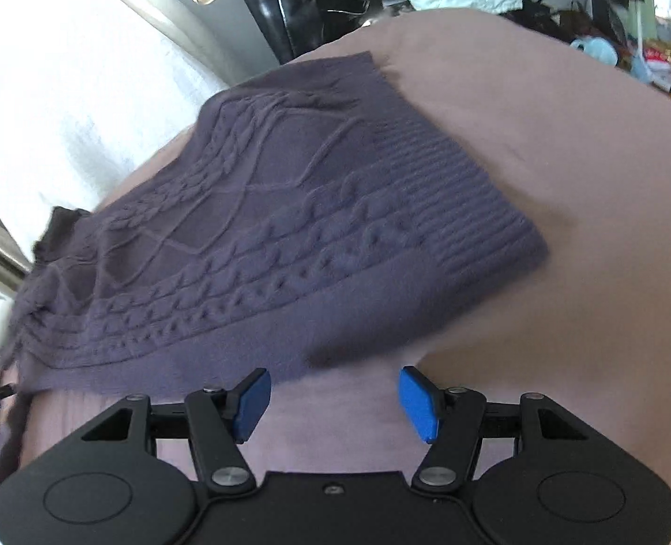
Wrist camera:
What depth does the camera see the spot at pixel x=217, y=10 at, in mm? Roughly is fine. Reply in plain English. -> The spot at pixel x=217, y=10 has a depth from the camera of 705 millimeters.
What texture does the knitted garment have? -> Cable knit with a ribbed edge
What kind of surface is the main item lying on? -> It is lying on a soft surface covered in pinkish-beige fabric, like a bed or cushion.
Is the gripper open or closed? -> The gripper is open, with a gap between its blue-tipped fingers.
